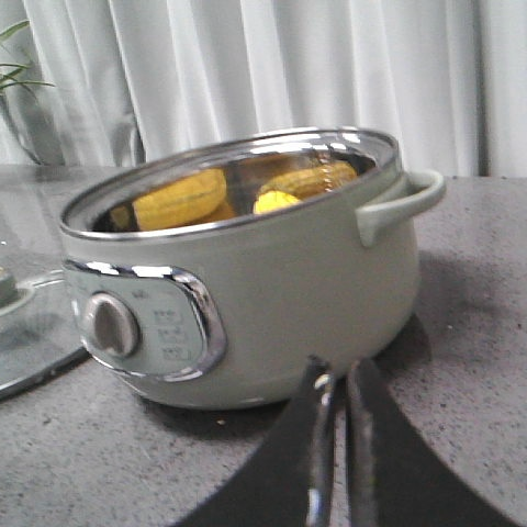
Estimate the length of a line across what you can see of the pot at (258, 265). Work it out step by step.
Physical size ≈ 22.8 cm
Edges: (73, 315), (413, 230)
Size in the image = √((413 − 73)² + (315 − 230)²) = 350 px
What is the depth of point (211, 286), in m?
0.29
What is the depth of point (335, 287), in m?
0.31
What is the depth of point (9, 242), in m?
0.77
